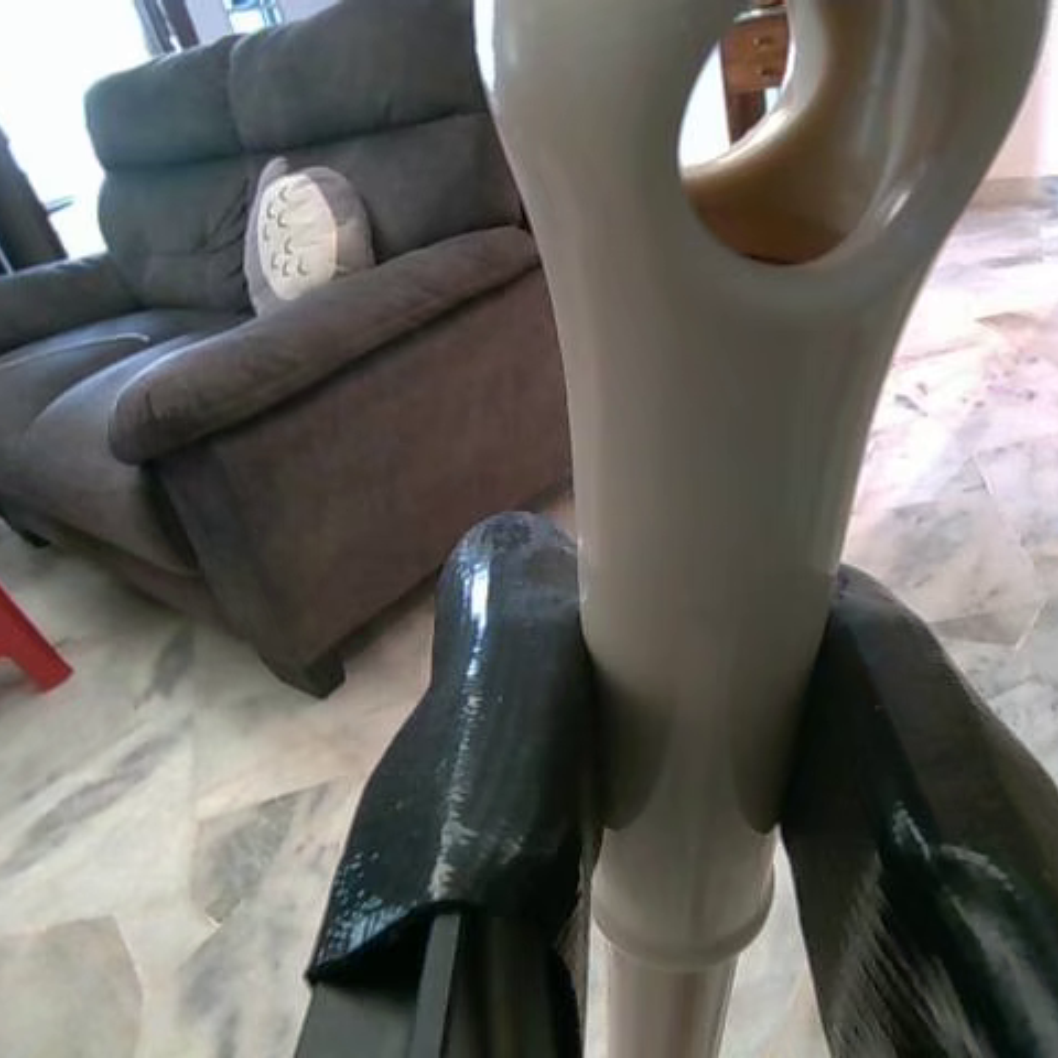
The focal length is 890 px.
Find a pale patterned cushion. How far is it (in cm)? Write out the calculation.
Position in the image: (314, 223)
Edges: (245, 247), (360, 197)
Apparent span = sqrt((360 - 245)**2 + (247 - 197)**2) = 125 px
True span ~ 21.4 cm
Distance = focal length * true span / apparent span = 890 * 21.4 / 125 = 152.4 cm
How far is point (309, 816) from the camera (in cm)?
114.8
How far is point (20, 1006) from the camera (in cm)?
98.5
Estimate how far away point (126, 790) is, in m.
1.263
